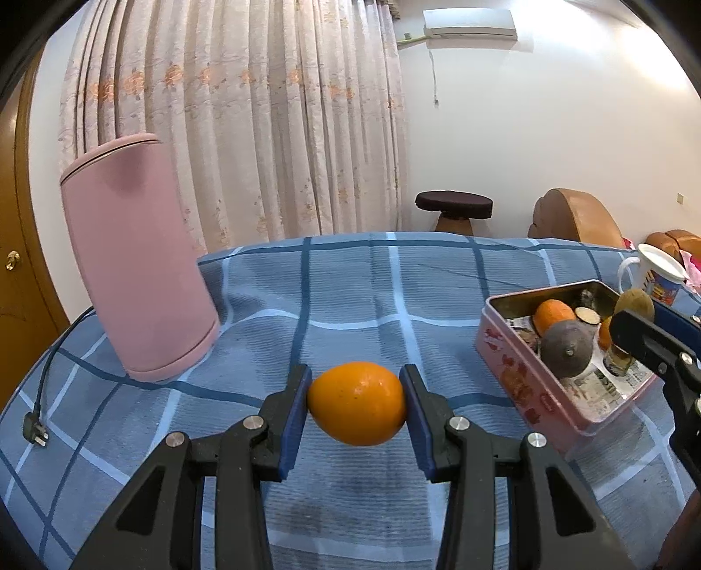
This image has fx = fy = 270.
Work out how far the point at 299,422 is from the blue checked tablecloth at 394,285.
Roughly 8.9 inches in a straight line.

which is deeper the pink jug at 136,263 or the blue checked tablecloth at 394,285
It's the blue checked tablecloth.

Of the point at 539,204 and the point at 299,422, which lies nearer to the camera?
Going with the point at 299,422.

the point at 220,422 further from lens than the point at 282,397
yes

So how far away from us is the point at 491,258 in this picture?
11.7 inches or so.

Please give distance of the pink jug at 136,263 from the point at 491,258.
About 14.8 inches.

